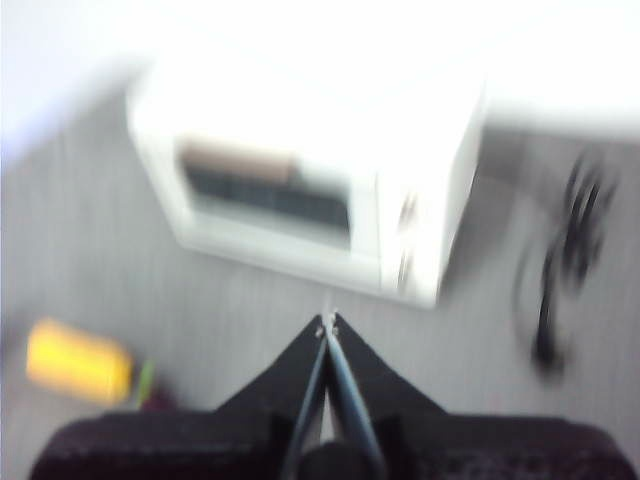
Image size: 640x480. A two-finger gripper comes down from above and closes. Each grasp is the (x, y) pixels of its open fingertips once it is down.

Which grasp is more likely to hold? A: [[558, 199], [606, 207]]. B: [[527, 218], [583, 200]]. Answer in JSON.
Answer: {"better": "A", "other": "finger_hits_object"}

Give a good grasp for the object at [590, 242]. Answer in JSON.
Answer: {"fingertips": [[561, 209], [602, 218]]}

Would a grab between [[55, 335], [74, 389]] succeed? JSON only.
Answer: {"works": false, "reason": "slips"}

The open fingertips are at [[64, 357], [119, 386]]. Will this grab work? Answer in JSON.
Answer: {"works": false, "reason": "too_narrow"}

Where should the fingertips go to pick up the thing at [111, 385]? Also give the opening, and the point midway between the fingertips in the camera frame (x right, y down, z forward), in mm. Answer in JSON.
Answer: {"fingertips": [[68, 392], [101, 347]], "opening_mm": 56, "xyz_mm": [-269, 146, 503]}

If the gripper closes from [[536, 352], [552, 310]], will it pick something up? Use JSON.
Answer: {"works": false, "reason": "slips"}

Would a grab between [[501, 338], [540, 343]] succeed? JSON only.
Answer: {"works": false, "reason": "finger_hits_object"}

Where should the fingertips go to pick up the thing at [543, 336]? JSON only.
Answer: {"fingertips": [[524, 325], [562, 326]]}

